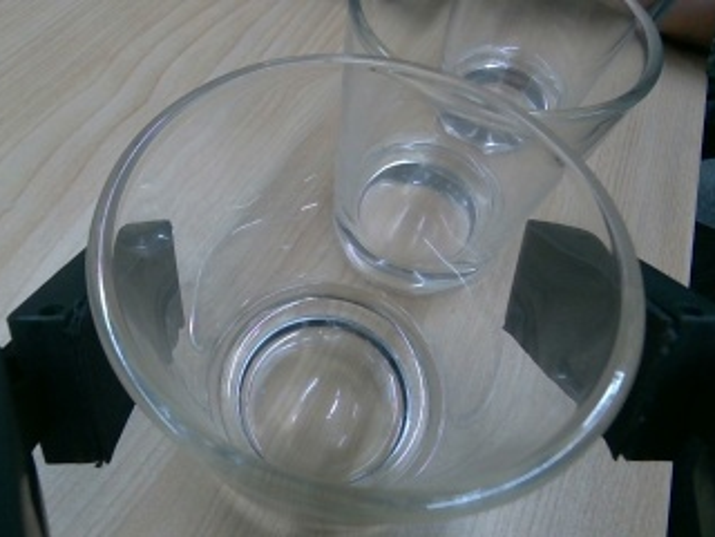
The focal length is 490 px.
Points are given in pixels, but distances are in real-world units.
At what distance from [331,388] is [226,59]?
0.166 metres

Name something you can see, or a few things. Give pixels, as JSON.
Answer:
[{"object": "clear glass", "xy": [334, 370]}]

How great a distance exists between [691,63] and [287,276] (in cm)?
25.5

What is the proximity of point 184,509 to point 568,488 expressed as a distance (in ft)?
0.354

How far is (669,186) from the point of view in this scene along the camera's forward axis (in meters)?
0.219

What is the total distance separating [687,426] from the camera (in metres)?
0.082

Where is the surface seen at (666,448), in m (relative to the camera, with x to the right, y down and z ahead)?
(0.050, 0.029, 0.083)

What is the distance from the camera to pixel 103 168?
0.179m

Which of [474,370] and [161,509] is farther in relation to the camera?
[474,370]

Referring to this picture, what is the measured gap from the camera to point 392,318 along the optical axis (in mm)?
154

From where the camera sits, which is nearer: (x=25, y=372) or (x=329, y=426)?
(x=25, y=372)

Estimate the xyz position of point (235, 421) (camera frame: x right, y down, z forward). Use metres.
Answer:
(-0.033, 0.042, 0.129)

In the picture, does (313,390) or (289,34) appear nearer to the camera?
(313,390)

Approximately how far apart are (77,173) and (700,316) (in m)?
0.193

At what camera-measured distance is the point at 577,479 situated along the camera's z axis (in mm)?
146

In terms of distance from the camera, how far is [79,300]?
2.82 inches

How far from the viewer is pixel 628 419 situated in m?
0.082

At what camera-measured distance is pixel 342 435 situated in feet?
0.437
